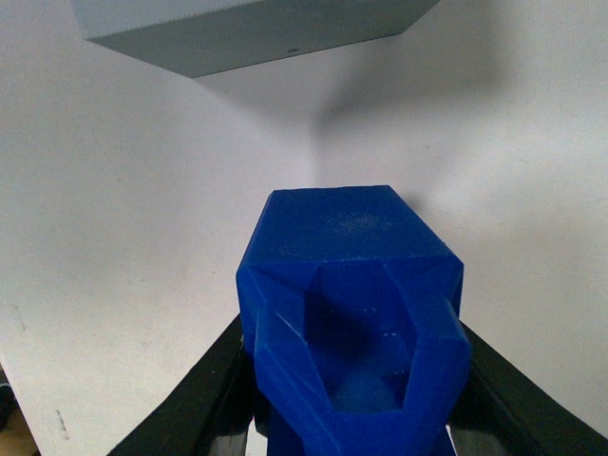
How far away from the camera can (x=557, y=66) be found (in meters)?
0.17

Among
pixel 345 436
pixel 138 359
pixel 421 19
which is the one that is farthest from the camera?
pixel 138 359

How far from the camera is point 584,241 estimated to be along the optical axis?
0.19 metres

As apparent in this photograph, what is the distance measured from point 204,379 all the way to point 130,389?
0.16 m

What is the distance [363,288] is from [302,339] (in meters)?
0.02

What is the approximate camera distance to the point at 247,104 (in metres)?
0.16

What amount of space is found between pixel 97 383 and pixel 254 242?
0.17 metres

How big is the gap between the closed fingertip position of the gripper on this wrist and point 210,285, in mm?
102

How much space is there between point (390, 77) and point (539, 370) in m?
0.18

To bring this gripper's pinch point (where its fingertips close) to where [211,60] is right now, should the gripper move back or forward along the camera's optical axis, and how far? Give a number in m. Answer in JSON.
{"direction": "forward", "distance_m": 0.029}

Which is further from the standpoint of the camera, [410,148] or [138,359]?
[138,359]

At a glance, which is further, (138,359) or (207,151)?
(138,359)

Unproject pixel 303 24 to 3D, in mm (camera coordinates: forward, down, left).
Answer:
(107, -60, 0)

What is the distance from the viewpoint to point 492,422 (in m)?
0.07

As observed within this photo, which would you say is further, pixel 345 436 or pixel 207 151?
pixel 207 151

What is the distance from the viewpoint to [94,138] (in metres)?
0.17

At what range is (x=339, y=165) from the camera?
0.17 metres

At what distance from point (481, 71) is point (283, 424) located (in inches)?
6.46

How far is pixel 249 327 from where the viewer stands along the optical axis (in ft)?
0.25

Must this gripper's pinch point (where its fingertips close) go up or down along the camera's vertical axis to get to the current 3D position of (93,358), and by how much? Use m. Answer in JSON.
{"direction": "down", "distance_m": 0.043}

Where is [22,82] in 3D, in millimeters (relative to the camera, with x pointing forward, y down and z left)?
(159, -64, 119)

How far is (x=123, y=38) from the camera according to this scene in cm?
8.7

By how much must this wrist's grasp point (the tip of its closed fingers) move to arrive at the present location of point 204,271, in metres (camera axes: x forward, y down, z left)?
(0.084, -0.004, 0.056)

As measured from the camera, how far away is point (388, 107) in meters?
0.17

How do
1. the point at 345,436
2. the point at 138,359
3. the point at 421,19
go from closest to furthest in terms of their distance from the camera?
the point at 345,436 < the point at 421,19 < the point at 138,359

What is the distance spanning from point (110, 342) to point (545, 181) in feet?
0.76

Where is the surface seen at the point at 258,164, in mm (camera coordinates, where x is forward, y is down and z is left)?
(171, -31, 21)
